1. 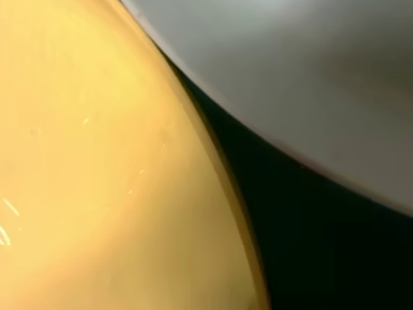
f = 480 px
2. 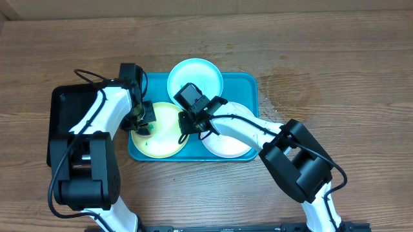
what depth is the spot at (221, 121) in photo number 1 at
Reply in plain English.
The photo places the spot at (221, 121) in photo number 1 at a depth of 97 millimeters.
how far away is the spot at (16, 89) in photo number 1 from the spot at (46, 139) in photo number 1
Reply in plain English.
A string stretched from the spot at (46, 139) in photo number 1 to the spot at (16, 89) in photo number 1 would measure 14 millimeters.
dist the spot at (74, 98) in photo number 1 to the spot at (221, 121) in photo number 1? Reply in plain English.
The actual distance between the spot at (74, 98) in photo number 1 and the spot at (221, 121) in photo number 1 is close to 37 millimeters.
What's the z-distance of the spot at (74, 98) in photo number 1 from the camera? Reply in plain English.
Judging by eye, the spot at (74, 98) in photo number 1 is 113 millimeters from the camera.
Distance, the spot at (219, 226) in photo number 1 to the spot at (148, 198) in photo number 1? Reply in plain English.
As the crow flies, the spot at (219, 226) in photo number 1 to the spot at (148, 198) in photo number 1 is 18 millimeters.
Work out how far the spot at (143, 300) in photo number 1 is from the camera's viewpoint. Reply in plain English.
Judging by eye, the spot at (143, 300) in photo number 1 is 110 millimeters from the camera.
